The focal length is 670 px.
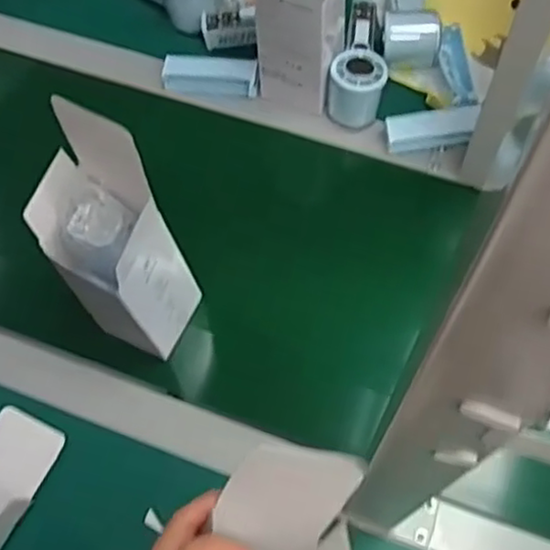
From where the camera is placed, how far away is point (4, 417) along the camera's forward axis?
0.597m

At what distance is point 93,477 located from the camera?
1.961ft

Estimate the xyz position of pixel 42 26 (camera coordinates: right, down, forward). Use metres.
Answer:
(-0.305, -0.328, 0.881)

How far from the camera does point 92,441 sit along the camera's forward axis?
1.960 feet

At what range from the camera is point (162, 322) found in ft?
1.885

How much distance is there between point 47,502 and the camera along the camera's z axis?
0.575 meters

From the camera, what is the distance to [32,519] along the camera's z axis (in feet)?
1.861

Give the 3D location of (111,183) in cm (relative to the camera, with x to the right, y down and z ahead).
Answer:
(-12.4, -7.1, 51.3)

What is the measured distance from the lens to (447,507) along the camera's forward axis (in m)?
0.553

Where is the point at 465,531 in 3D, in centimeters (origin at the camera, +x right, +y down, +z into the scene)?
(15.4, 20.7, 54.8)

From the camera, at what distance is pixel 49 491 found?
22.67 inches

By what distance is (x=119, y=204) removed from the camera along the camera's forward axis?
0.489 m
